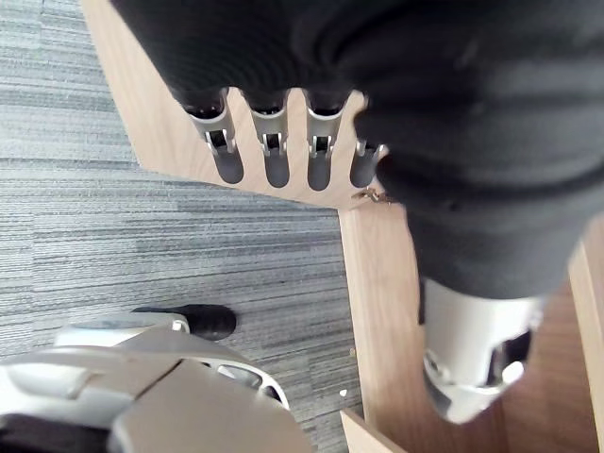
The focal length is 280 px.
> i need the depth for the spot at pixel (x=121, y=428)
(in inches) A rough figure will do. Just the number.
4
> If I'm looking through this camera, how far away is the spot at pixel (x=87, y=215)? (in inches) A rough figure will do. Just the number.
20
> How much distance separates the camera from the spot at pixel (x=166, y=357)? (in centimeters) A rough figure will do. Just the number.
15
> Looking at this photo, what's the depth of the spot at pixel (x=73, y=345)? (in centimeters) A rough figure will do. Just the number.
13
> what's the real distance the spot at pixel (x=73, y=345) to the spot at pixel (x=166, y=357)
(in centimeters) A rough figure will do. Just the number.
4
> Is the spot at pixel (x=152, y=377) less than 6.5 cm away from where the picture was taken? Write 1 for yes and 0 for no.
0
